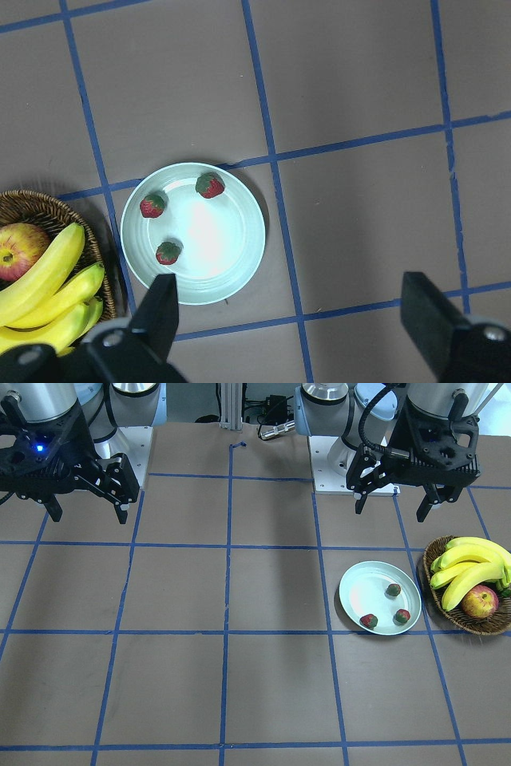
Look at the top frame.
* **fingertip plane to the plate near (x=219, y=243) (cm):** 35.0
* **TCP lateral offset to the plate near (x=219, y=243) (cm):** left 7.9
